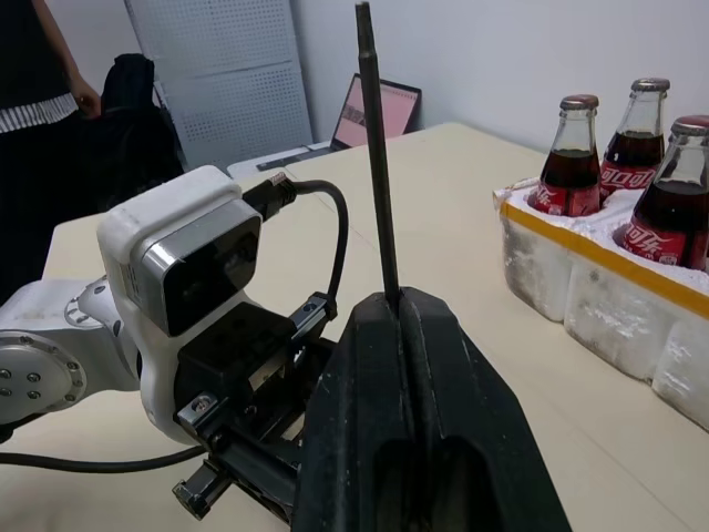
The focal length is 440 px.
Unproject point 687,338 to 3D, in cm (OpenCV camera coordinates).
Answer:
(21.6, 4.5, 27.6)

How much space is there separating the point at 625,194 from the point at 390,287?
0.360 metres

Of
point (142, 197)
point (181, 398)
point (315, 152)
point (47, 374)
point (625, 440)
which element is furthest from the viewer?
point (315, 152)

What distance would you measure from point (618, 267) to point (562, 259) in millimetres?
51

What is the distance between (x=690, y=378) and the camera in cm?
28.4

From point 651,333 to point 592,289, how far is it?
0.049 meters

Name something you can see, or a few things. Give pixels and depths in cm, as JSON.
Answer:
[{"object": "person", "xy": [45, 65], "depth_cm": 93.0}]

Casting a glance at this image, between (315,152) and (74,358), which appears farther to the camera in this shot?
(315,152)

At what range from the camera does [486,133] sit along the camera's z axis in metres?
0.825

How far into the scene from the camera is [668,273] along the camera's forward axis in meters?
0.277

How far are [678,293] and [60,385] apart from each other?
356 mm

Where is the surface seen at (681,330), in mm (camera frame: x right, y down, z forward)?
(214, 41, 278)

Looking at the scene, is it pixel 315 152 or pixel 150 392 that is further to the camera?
pixel 315 152

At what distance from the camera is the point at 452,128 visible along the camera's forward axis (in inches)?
34.03

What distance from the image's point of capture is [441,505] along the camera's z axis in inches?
2.41

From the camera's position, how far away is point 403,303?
0.091 meters

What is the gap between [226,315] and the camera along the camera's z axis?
17.5cm

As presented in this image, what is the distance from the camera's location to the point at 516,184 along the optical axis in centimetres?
40.2
